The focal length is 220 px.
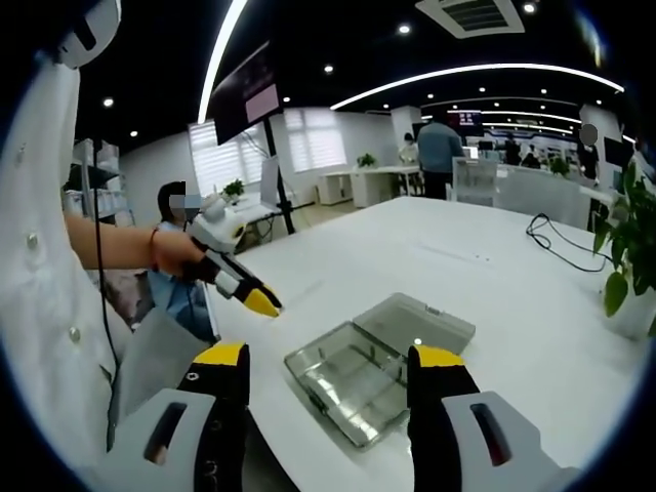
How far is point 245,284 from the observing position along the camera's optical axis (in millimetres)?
273

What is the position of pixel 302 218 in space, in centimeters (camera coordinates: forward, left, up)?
(425.1, 51.0, 63.7)

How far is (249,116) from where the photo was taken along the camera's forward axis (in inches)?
30.87

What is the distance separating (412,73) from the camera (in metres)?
2.95

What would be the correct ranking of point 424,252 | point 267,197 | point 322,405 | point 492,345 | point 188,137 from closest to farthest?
point 322,405
point 492,345
point 424,252
point 267,197
point 188,137

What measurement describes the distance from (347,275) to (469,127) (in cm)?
264.2

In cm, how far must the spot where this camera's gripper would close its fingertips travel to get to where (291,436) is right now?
17.9

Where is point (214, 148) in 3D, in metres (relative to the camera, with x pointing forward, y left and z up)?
(4.022, 2.570, 2.323)

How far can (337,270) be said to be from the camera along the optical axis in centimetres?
56.3

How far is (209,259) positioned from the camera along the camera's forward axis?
0.27 meters

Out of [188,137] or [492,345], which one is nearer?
[492,345]

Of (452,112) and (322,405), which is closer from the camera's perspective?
(322,405)

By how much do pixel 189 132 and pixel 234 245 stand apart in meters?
5.21

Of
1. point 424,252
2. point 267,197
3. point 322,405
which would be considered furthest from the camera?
point 267,197

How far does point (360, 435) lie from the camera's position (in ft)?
0.58

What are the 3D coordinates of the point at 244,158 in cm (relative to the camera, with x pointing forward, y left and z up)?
(437.5, 191.9, 211.3)

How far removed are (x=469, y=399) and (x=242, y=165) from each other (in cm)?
517.9

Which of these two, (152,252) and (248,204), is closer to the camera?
(152,252)

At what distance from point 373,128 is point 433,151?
474.1 cm

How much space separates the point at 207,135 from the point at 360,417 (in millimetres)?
5408

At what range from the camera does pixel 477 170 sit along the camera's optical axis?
1.48m

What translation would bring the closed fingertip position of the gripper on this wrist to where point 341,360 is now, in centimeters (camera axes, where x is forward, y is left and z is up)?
(16.9, -1.6, -10.1)

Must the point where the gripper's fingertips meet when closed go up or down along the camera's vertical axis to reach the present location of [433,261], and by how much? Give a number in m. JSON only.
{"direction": "up", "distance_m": 0.034}

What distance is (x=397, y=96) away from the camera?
454.9 centimetres

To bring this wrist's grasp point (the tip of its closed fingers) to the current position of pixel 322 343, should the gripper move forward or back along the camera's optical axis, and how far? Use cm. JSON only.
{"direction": "forward", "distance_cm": 16.3}

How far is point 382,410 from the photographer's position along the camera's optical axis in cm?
20.4

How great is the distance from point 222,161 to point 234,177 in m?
0.49
